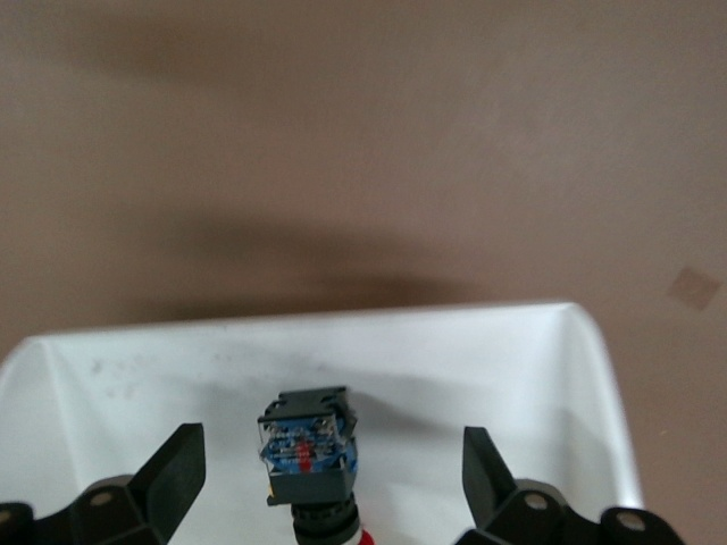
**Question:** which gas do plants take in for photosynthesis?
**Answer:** Carbon dioxide

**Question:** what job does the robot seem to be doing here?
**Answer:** It seems to be picking up or placing an electrical switch part in a bin.

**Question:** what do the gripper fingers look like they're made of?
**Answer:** They look like hard black plastic.

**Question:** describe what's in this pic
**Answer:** Two black gripper fingers reach into a white bin on a brown surface, with a switch-like part between them that has a dark block, a clear blue section and a bit of red at the bottom.

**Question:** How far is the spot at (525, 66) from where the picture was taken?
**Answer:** around 297 millimeters

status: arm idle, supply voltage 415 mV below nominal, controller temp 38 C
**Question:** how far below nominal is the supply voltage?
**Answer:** It's 415 mV below nominal.

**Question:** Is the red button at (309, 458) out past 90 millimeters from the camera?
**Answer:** yep

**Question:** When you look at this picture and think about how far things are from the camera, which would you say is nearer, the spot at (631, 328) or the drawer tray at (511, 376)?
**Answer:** the drawer tray at (511, 376)

